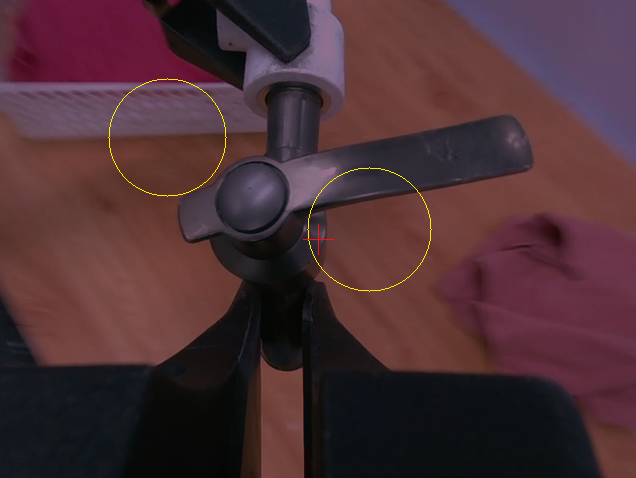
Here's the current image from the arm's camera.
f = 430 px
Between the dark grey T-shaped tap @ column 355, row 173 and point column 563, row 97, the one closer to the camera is the dark grey T-shaped tap @ column 355, row 173.
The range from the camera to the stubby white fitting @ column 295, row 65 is 14.2 centimeters.
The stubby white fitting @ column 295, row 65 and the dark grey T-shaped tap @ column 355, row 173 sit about 5.9 centimeters from each other.
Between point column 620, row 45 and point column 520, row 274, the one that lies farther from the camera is point column 620, row 45.
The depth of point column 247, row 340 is 9.3 centimeters.
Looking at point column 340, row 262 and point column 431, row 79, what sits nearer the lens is point column 340, row 262.
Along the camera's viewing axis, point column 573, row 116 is 61.2 centimeters out.
